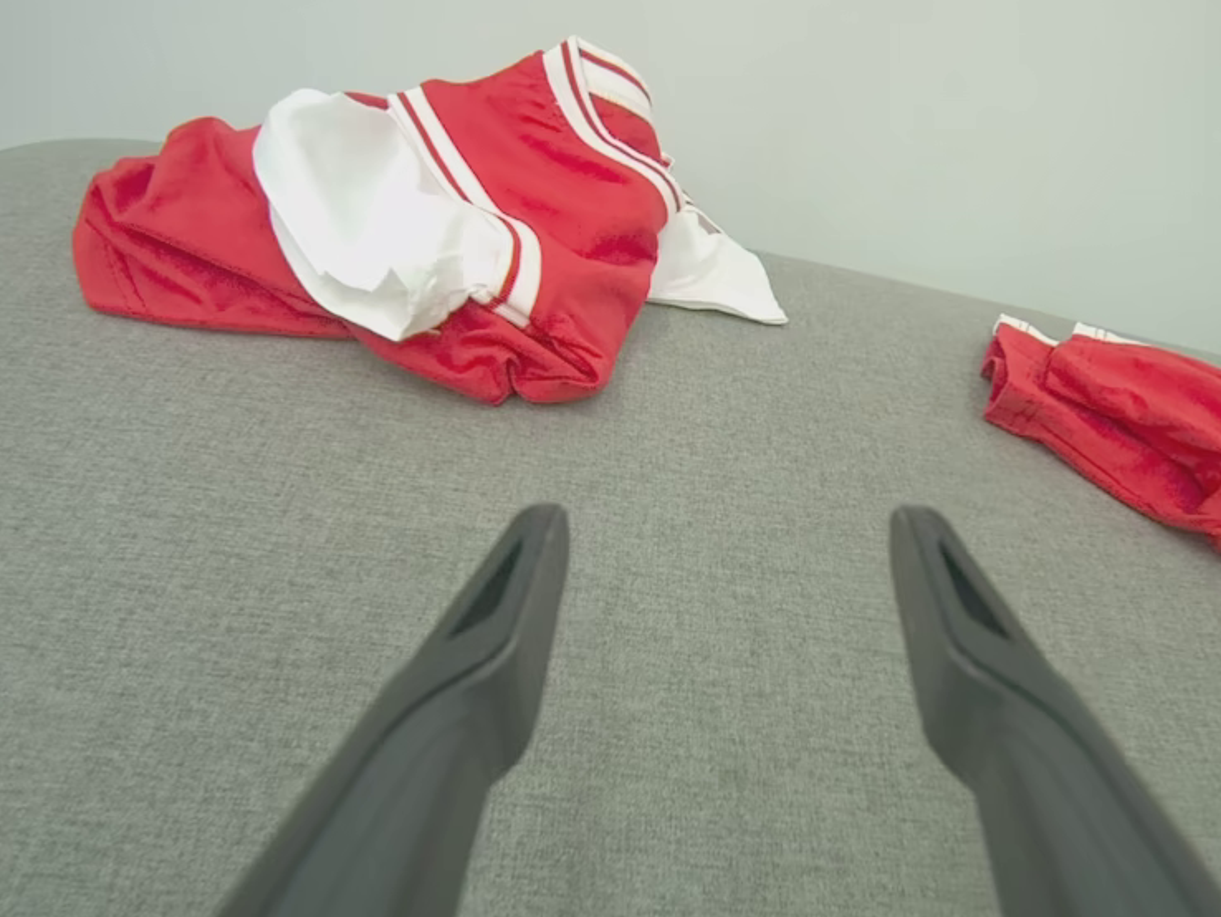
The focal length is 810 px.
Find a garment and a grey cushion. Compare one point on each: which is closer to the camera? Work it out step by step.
Garment: at (455, 220), depth ≈ 27.4 cm
Grey cushion: at (65, 543), depth ≈ 20.7 cm
Comparison: 20.7 < 27.4
Closer: grey cushion
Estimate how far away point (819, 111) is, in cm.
57.6
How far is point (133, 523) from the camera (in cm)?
21.5
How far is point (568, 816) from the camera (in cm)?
18.8
